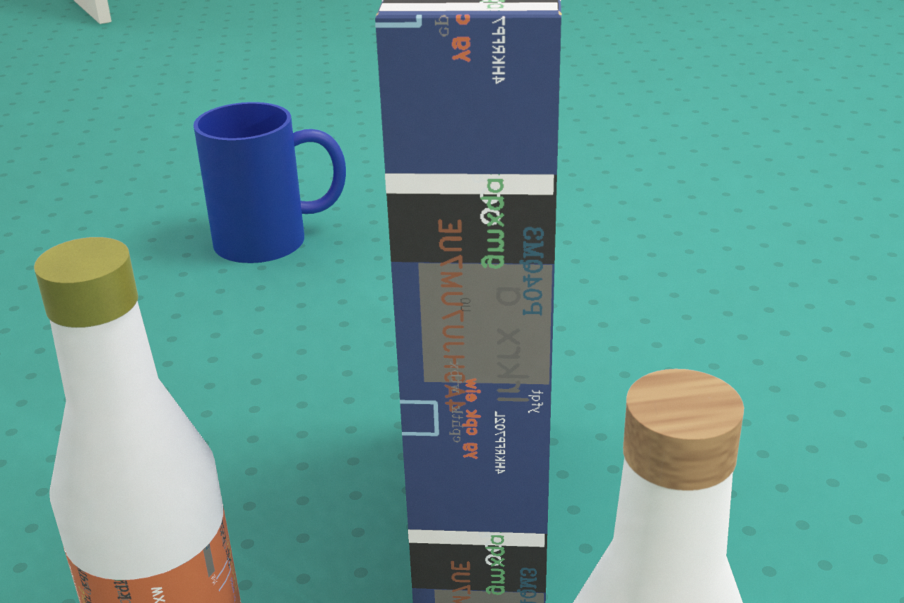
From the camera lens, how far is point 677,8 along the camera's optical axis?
1.309 m

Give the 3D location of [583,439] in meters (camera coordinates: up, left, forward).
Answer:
(-0.080, -0.076, 0.635)

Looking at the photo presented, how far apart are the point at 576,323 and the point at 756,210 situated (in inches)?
8.71

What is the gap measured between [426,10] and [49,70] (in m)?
0.958

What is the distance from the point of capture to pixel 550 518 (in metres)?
0.580

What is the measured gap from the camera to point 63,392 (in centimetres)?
68.7

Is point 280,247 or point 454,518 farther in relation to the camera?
point 280,247

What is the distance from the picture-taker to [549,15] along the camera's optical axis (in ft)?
1.103

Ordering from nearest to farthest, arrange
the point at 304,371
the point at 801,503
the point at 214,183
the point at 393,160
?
the point at 393,160 < the point at 801,503 < the point at 304,371 < the point at 214,183

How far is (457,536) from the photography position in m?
0.455

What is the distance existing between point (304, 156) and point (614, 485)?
0.495 meters

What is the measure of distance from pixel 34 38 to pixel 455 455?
1044 millimetres

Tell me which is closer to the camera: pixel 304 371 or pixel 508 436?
pixel 508 436

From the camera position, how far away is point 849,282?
77.3 cm

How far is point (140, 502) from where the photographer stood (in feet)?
1.256

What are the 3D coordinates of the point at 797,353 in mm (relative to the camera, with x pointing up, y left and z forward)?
(-33, -221, 702)

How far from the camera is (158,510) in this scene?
0.386 meters
